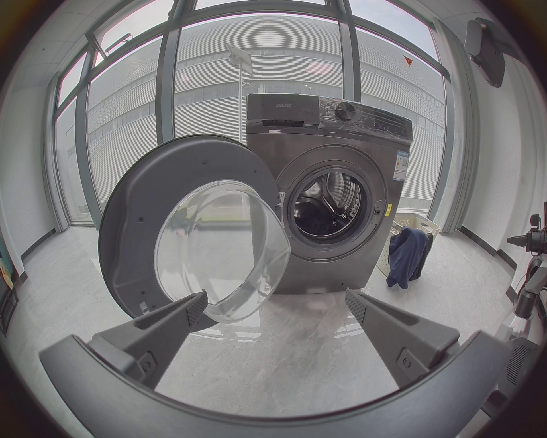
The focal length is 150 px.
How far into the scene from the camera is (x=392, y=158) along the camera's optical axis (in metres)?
0.40

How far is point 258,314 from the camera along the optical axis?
602 mm

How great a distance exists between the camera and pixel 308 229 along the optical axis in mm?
687

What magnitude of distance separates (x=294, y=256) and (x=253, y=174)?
0.39 metres

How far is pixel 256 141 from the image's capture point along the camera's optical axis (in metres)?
0.40

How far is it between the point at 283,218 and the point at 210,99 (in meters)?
1.15

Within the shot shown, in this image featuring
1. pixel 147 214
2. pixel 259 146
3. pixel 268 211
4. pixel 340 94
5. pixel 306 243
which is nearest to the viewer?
pixel 147 214

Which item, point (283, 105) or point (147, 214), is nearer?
point (147, 214)

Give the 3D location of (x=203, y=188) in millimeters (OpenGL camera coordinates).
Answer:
(-116, 51, -232)

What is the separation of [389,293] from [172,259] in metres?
0.99

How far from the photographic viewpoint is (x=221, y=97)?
3.010ft

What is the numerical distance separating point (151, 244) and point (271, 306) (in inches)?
24.56

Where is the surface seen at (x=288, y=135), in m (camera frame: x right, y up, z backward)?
(0.044, 0.241, -0.392)

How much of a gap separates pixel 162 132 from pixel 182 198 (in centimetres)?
115.8

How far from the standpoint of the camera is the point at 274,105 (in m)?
0.35

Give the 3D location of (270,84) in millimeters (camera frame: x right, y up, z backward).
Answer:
(-16, 1000, -872)

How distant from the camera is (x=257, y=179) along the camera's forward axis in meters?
0.34

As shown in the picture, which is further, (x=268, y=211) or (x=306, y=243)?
(x=306, y=243)

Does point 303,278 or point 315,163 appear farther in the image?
point 303,278

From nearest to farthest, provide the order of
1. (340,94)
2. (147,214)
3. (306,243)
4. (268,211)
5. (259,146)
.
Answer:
(147,214), (268,211), (259,146), (306,243), (340,94)

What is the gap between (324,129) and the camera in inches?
14.92

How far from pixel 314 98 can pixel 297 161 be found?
198mm

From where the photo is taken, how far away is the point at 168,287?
0.21 metres
